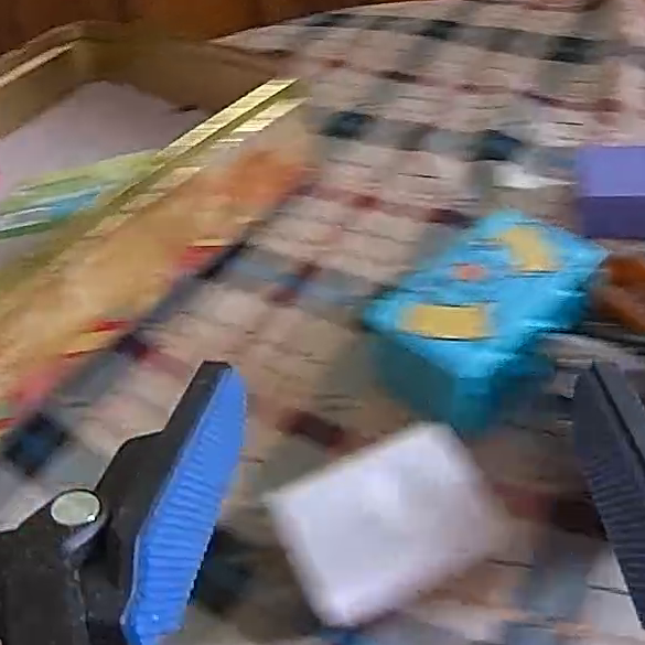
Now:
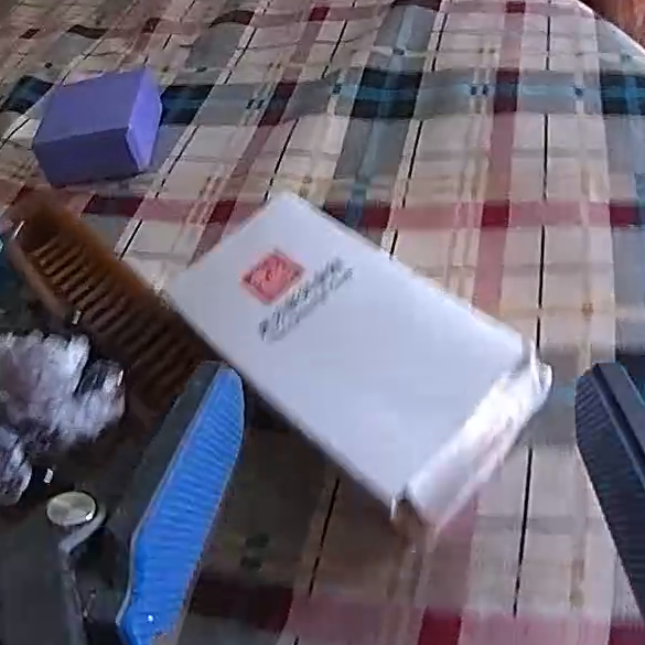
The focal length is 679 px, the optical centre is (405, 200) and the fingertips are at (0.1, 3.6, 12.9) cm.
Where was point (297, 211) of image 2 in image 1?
out of view
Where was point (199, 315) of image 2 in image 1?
out of view
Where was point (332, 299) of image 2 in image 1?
out of view
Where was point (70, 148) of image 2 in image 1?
[614, 205]
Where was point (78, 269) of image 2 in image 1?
out of view
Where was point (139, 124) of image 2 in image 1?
out of view
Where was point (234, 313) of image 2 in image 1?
out of view
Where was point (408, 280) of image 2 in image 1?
out of view
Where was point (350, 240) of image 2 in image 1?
out of view
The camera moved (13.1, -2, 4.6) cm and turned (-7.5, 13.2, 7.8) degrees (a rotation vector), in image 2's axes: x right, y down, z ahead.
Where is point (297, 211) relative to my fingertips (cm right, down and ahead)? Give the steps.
Match in image 1: out of view, so can't triangulate
Depth by eye ≈ 15.9 cm
Right of the camera = (x − centre x) × depth ÷ focal length = (297 − 405) × 15.9 ÷ 679 = -2.5 cm
Down from the camera = (y − centre y) × depth ÷ focal length = (211 − 200) × 15.9 ÷ 679 = 0.3 cm
Offset = (right, down, depth) − fingertips = (-2.5, 0.3, 15.9) − (0.1, 3.6, 12.9) = (-2.6, -3.3, 3.0) cm
If I closed now, would that point be between the fingertips? no
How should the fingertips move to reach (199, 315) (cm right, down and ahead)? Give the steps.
Match in image 1: out of view, so can't triangulate
Depth by eye ≈ 14.0 cm
Right of the camera ≈ -4.5 cm
Down from the camera ≈ 2.5 cm
Offset = (right, down, depth) − fingertips = (-4.5, 2.5, 14.0) − (0.1, 3.6, 12.9) = (-4.6, -1.1, 1.1) cm
If I closed now, would that point be between the fingertips? maybe
